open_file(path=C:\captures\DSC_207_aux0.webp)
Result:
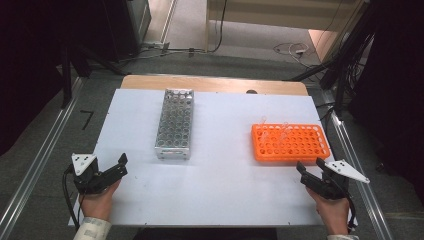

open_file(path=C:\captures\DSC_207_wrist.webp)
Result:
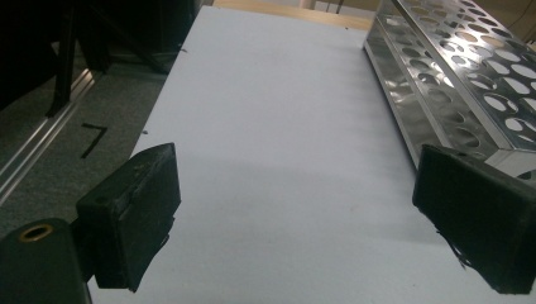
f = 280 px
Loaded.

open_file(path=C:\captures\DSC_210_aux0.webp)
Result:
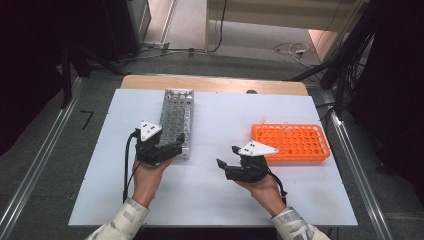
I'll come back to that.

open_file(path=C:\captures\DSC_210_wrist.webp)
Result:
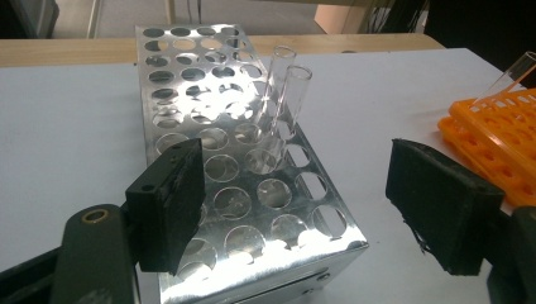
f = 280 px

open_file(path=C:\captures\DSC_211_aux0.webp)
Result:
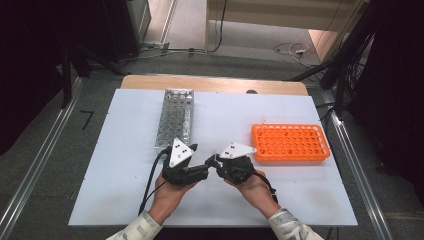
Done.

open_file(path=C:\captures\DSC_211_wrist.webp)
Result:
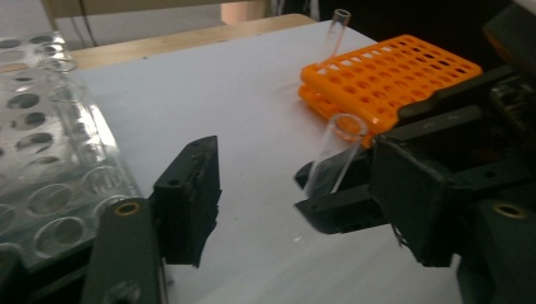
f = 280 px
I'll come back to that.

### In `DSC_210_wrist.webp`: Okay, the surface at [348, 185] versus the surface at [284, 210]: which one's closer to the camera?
The surface at [284, 210].

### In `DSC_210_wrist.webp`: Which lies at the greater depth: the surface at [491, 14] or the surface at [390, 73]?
The surface at [491, 14].

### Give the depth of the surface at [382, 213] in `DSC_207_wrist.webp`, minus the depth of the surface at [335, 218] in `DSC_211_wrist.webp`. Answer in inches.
2.3 inches.

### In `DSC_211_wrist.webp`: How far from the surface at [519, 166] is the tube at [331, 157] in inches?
Roughly 2.9 inches.

